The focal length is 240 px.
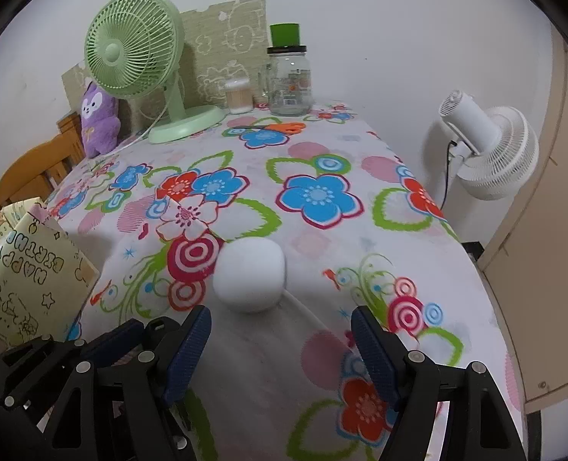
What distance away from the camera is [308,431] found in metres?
0.087

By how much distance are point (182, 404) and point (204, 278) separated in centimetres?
9.1

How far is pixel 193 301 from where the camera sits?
0.487 feet

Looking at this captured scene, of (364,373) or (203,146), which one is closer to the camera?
(364,373)

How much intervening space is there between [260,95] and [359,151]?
0.344 metres

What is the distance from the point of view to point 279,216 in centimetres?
20.3

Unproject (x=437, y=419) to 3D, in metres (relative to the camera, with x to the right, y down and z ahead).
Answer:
(0.089, 0.104, 0.078)

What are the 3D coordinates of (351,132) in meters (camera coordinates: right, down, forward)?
(0.106, -0.158, 0.339)

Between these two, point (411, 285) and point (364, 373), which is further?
point (411, 285)

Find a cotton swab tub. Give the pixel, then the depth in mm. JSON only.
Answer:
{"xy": [239, 96], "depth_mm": 430}

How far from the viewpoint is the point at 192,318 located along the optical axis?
9.6 cm

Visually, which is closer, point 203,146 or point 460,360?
point 460,360

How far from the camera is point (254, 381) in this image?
0.109 metres

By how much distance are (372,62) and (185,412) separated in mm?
676

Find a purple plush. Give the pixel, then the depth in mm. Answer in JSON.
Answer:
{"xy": [100, 117], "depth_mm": 381}

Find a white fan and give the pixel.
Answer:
(492,151)

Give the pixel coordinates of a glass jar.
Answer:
(290, 82)

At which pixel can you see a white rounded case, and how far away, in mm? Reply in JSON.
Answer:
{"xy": [250, 275], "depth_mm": 140}

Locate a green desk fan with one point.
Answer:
(138, 48)

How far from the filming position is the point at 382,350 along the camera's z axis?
0.076 m

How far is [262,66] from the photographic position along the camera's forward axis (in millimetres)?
448

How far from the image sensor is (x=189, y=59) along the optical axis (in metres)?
0.411

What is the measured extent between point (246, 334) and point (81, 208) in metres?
0.337
